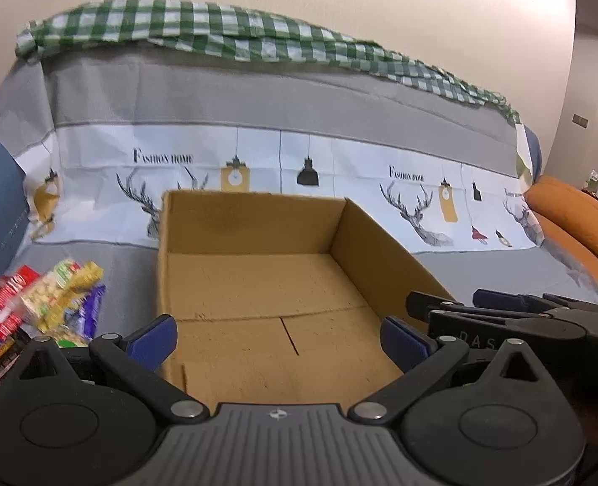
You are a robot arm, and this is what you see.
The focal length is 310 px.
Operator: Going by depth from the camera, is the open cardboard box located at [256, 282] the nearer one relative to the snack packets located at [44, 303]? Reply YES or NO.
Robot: NO
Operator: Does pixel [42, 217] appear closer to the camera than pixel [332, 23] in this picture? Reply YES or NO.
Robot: YES
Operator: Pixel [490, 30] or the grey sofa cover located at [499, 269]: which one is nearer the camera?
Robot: the grey sofa cover located at [499, 269]
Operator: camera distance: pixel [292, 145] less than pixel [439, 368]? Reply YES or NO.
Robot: NO
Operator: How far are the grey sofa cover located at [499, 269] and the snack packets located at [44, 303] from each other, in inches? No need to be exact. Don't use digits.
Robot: thirty-seven inches
